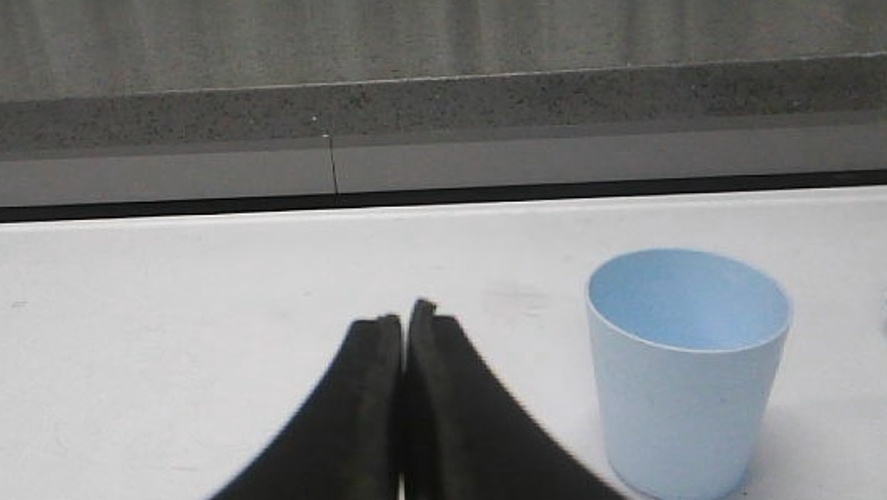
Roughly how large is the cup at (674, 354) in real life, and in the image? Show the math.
Real size ≈ 10.1 cm
Opposite edges: (636, 488), (703, 252)
Apparent size = √((703 - 636)² + (488 - 252)²) = 245 px
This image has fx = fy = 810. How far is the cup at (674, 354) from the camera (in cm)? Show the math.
Depth = focal length × real size / apparent size = 810 × 10.1 / 245 = 33.4 cm
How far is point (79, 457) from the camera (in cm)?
37.7
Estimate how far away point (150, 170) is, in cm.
58.9
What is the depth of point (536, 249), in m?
0.52
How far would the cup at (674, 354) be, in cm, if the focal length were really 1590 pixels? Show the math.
Depth = focal length × real size / apparent size = 1590 × 10.1 / 245 = 65.5 cm
